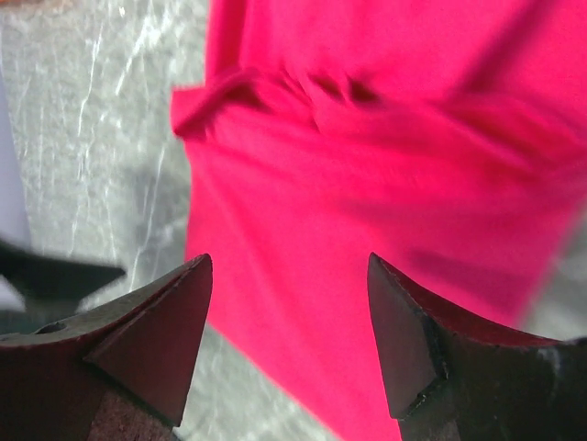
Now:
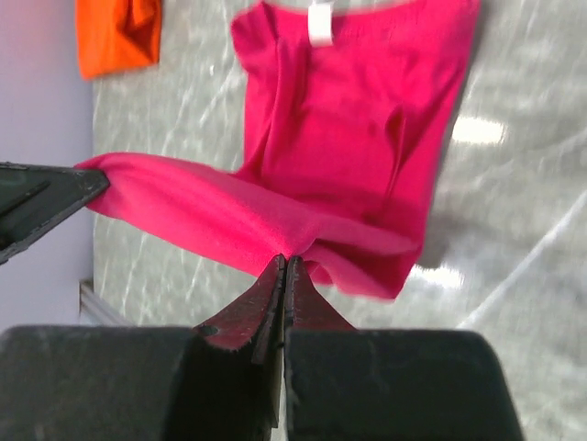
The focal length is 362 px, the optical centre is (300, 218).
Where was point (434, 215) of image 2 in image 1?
hidden
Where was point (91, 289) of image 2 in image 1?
hidden
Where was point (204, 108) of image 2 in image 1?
[120, 74]
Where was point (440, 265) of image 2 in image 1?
hidden
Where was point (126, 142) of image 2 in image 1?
[39, 103]
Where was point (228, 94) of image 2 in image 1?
[146, 57]
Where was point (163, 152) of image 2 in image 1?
[80, 126]
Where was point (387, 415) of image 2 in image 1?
on the gripper
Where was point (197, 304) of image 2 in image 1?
hidden
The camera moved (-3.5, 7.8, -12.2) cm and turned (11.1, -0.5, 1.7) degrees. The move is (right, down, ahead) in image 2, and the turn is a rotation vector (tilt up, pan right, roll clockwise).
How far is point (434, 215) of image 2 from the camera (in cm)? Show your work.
Same point in image 1: hidden, so can't triangulate
Depth ≈ 28.7 cm
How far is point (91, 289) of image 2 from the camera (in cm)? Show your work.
Same point in image 1: hidden, so can't triangulate
Depth ≈ 73.4 cm
